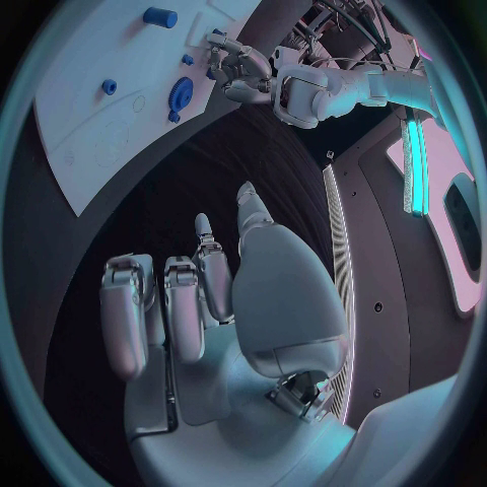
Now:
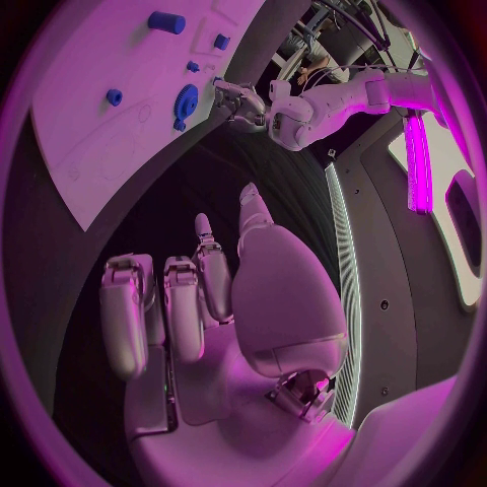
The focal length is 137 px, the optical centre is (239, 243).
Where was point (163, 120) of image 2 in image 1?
[158, 111]
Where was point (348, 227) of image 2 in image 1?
[344, 229]
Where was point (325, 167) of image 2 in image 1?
[323, 169]
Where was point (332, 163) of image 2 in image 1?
[330, 165]
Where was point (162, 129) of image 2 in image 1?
[157, 120]
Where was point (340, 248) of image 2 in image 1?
[335, 249]
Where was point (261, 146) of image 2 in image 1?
[259, 144]
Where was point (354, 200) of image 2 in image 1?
[351, 203]
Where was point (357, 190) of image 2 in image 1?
[354, 192]
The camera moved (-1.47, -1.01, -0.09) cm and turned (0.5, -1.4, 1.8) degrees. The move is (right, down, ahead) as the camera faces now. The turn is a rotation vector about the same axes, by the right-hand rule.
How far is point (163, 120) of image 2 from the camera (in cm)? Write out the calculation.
Match in image 1: (158, 111)
Lens distortion: too large to triangulate
Depth ≈ 18.9 cm
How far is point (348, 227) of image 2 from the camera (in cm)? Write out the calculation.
Match in image 1: (344, 229)
Lens distortion: too large to triangulate
Depth ≈ 155.9 cm
